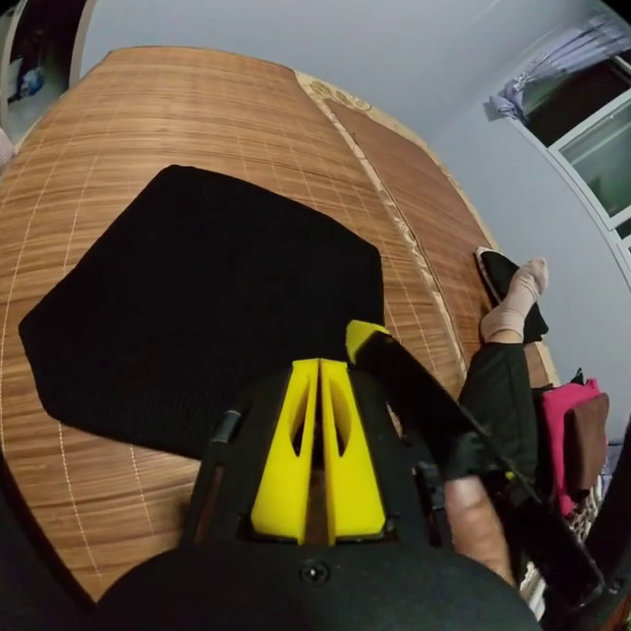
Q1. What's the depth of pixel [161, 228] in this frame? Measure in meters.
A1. 0.31m.

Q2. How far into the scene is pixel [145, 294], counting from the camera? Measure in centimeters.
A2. 27cm.

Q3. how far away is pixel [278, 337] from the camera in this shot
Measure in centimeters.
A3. 32cm.

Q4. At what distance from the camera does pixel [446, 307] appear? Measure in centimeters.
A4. 59cm.

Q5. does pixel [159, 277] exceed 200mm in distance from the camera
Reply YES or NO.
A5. YES.

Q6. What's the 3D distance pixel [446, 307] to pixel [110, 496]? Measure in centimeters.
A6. 70cm.

